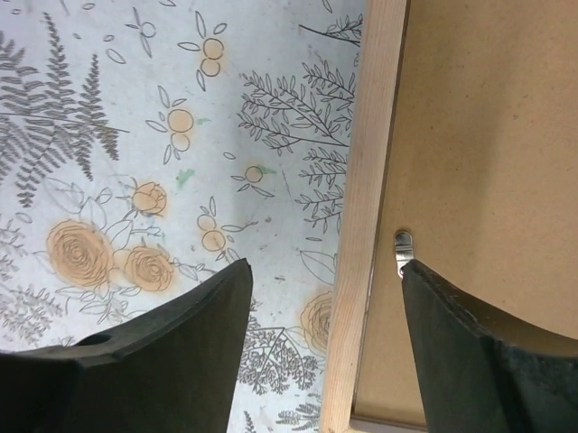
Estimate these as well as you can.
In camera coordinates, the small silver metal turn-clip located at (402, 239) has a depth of 18.1 cm.
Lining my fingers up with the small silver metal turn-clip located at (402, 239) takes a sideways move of 3.5 cm to the right.
